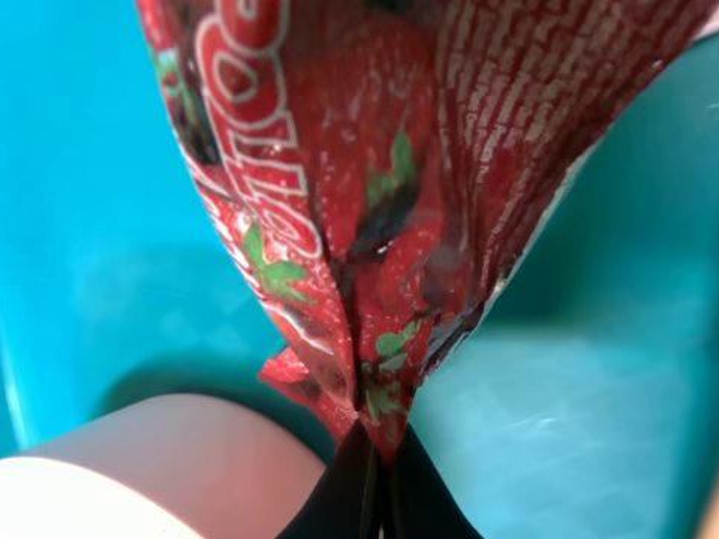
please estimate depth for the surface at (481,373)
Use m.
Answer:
~0.114 meters
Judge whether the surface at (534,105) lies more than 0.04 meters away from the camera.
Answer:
Yes
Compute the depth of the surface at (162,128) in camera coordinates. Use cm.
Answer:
~12.7 centimeters
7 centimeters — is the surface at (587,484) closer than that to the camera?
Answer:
No
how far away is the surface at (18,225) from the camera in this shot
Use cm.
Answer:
~16.1 centimeters
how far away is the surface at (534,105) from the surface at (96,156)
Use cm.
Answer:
~12.1 centimeters
